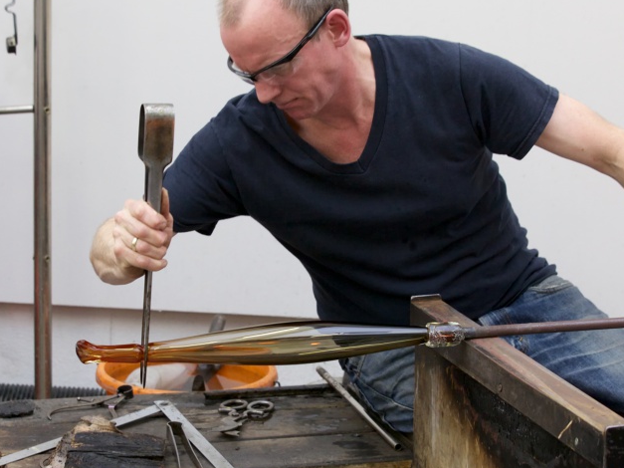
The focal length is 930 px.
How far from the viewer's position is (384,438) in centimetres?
202

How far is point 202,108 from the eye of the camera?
2.88 meters

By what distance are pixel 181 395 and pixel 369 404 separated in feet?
1.50

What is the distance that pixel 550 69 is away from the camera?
2.80 meters

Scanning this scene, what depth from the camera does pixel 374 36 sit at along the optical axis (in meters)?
2.20

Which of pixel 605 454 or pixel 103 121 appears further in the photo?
pixel 103 121

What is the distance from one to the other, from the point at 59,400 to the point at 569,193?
1.63 meters

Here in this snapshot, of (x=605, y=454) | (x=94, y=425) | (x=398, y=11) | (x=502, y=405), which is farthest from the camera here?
(x=398, y=11)

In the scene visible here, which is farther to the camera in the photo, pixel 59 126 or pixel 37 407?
pixel 59 126

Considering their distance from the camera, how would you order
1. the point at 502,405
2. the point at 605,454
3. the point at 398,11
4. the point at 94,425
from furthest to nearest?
the point at 398,11
the point at 94,425
the point at 502,405
the point at 605,454

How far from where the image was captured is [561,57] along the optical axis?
2801 millimetres

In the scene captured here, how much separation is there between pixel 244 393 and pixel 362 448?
44 centimetres

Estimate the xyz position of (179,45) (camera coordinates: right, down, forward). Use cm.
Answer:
(-41, -58, 286)

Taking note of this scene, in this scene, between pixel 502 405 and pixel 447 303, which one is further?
pixel 447 303

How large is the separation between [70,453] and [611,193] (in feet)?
6.03

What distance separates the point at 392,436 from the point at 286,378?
3.67 feet

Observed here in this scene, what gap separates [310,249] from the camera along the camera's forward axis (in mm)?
2173

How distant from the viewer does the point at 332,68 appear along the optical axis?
200cm

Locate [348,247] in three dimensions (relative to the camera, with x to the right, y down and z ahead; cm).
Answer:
(8, 3, 213)

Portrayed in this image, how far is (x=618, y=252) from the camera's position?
9.48 ft

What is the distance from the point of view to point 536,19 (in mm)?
2786

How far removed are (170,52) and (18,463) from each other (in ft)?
4.81

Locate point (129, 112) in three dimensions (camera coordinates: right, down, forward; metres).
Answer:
(-0.57, -0.38, 2.89)
